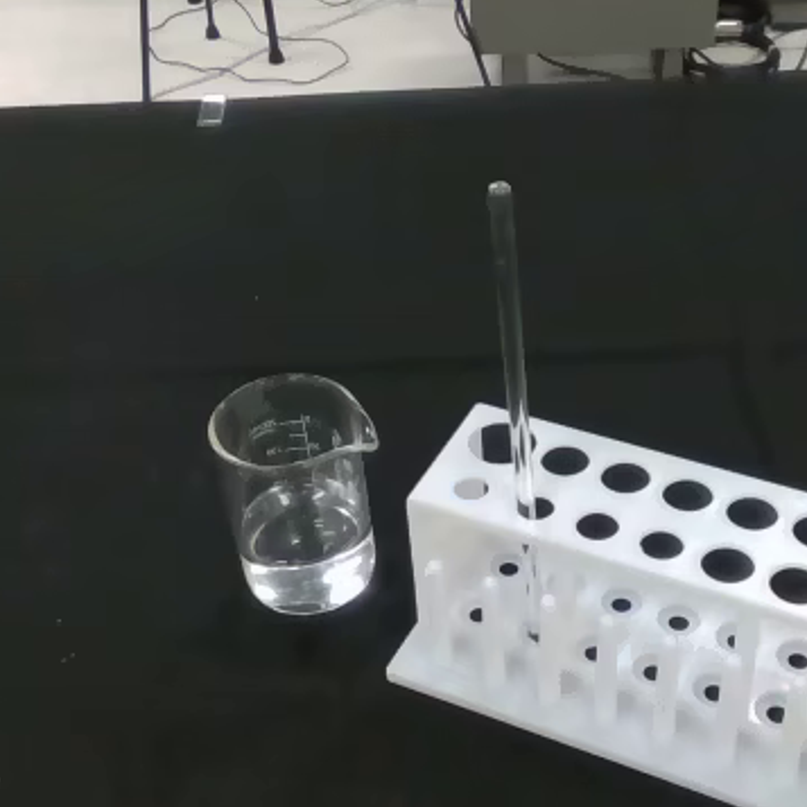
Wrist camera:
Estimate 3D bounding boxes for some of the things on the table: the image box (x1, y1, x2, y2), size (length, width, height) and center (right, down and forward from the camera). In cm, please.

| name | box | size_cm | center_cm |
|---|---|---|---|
| glass beaker | [208, 373, 378, 615] | [6.9, 6.7, 10.0] | [-4.7, 4.5, 65.6] |

